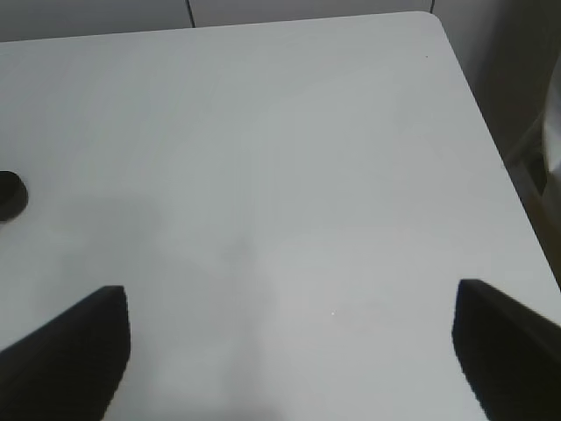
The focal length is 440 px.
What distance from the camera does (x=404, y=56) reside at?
23.23 inches

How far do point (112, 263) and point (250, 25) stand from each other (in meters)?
0.39

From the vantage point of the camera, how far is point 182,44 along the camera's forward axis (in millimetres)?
615

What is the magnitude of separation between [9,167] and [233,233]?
0.897 feet

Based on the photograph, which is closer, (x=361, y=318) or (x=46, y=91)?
(x=361, y=318)

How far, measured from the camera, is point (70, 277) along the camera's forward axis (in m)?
0.42

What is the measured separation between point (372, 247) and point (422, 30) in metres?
0.36

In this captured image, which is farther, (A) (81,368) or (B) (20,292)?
(B) (20,292)

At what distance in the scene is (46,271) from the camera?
0.43m

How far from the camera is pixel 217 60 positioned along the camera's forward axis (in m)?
0.59

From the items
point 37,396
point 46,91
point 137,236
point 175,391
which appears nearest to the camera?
point 37,396

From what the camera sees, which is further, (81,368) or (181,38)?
(181,38)

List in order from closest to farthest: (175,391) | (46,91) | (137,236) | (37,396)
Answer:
(37,396) < (175,391) < (137,236) < (46,91)

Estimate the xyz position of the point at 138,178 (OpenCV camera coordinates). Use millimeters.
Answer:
(-157, -19, 486)

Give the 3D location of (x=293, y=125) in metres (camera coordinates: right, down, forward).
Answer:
(0.015, -0.083, 0.523)

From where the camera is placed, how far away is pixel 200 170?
19.27 inches

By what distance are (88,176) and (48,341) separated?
437 mm

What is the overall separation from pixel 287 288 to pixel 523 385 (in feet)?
1.07

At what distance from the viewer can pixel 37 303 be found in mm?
410

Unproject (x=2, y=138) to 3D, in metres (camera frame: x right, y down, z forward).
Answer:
(-0.329, -0.068, 0.524)

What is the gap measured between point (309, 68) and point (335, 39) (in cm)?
7.0

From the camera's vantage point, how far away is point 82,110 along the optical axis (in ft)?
1.79

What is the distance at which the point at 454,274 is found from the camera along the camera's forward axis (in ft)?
1.35
